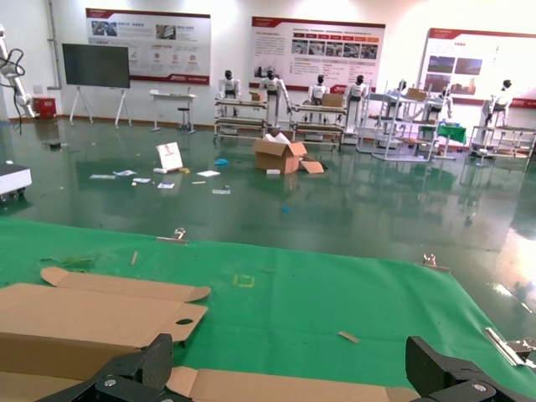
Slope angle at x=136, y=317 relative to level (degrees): 17°
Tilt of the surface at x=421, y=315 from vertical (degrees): 90°
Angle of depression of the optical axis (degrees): 18°
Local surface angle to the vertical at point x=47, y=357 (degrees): 8°
